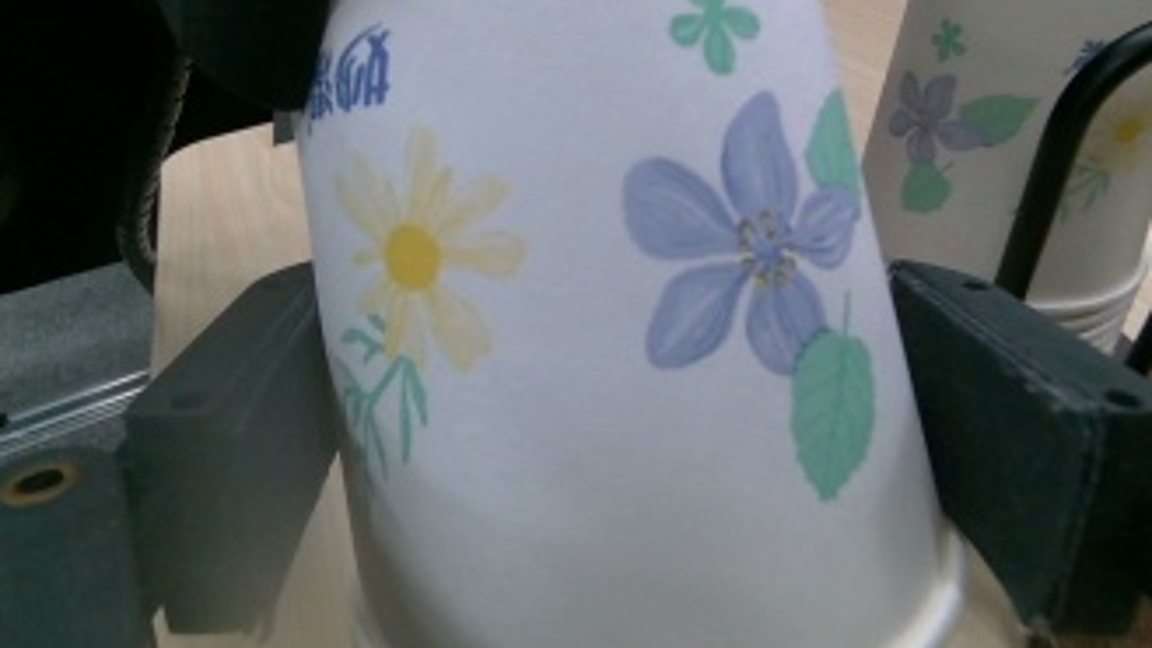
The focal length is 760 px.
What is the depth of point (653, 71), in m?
0.06
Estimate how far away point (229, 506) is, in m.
0.07
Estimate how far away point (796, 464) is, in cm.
6.5
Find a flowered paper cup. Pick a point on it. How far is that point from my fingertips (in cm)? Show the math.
Where the fingertips would meet: pixel (608, 302), depth ≈ 11.2 cm
Flowered paper cup: pixel (639, 478), depth ≈ 6.2 cm
Ahead = object depth - fingertip depth = 6.2 - 11.2 = -5.0 cm
Right of the fingertips ≈ -0.1 cm
Down from the fingertips ≈ 1.1 cm
Total distance = √(ahead² + right² + down²) = √((-5.0)² + (-0.1)² + 1.1²) = 5.1 cm
